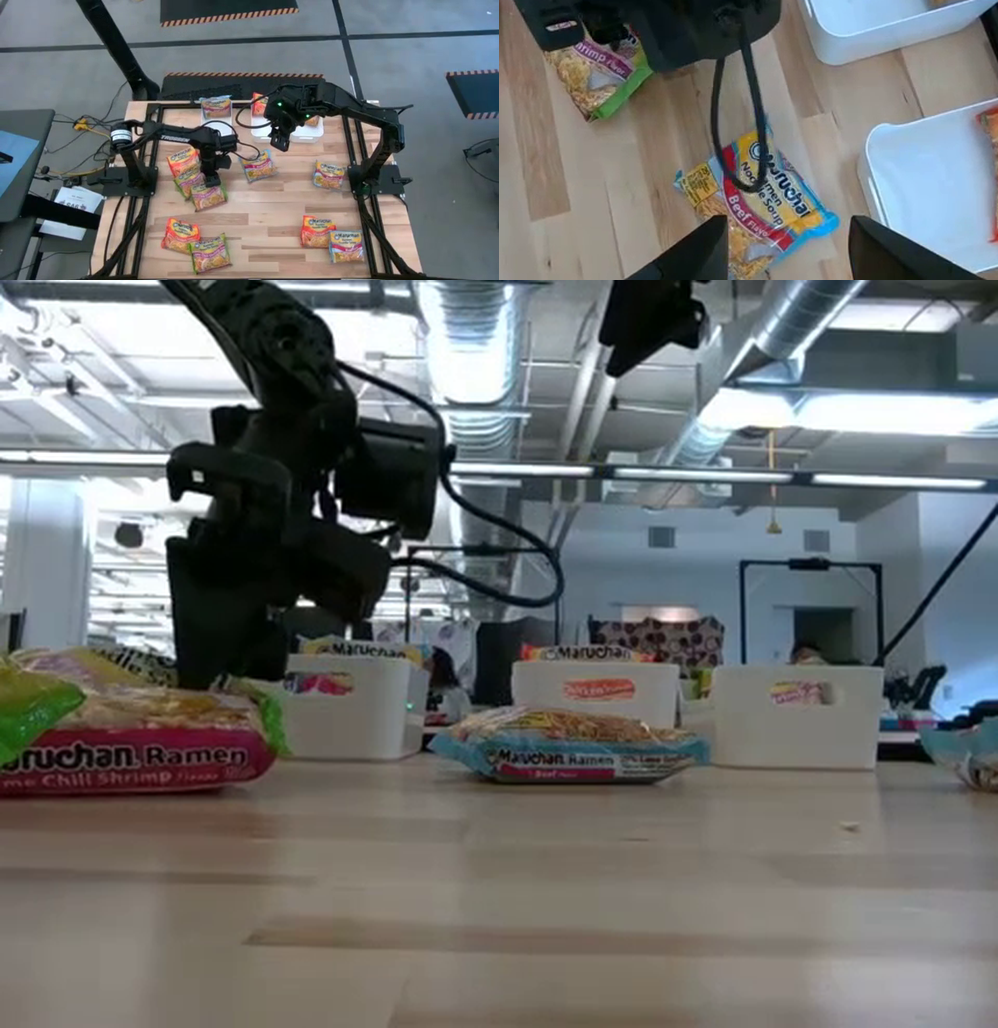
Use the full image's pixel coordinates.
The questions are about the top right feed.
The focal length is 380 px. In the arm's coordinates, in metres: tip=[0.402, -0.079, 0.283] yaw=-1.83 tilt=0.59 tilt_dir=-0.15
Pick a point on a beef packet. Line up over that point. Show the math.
Beef packet: at (756, 208)
Spot straight below the gripper: (784, 248)
Offset right in the image ≈ -0.026 m
Offset up in the image ≈ 0.037 m
Image right, in the arm's axes = (cos(yaw), sin(yaw)) = (cos(-1.83), sin(-1.83)) = (-0.256, -0.967)
Image up, in the arm's axes = (-sin(yaw), cos(yaw)) = (0.967, -0.256)
Move = offset right × image right + offset up × image up = -0.026 × (-0.256, -0.967) + 0.037 × (0.967, -0.256) = (0.042, 0.016) m
New position = tip + move = (0.402, -0.079) + (0.042, 0.016) = (0.444, -0.063) m
Length of the move = √(0.042² + 0.016²) = 0.045 m
Lined up before moving (within 0.02 m)? 0.045 ≥ 0.02, so no
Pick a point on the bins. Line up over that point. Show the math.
Bins: at (925, 178)
Spot straight below the gripper: (784, 248)
Offset right in the image ≈ 0.145 m
Offset up in the image ≈ 0.072 m
Image right, in the arm's axes = (cos(yaw), sin(yaw)) = (cos(-1.83), sin(-1.83)) = (-0.256, -0.967)
Image up, in the arm's axes = (-sin(yaw), cos(yaw)) = (0.967, -0.256)
Move = offset right × image right + offset up × image up = 0.145 × (-0.256, -0.967) + 0.072 × (0.967, -0.256) = (0.033, -0.159) m
New position = tip + move = (0.402, -0.079) + (0.033, -0.159) = (0.435, -0.238) m
Length of the move = √(0.033² + (-0.159)²) = 0.162 m
Lined up before moving (within 0.02 m)? 0.162 ≥ 0.02, so no
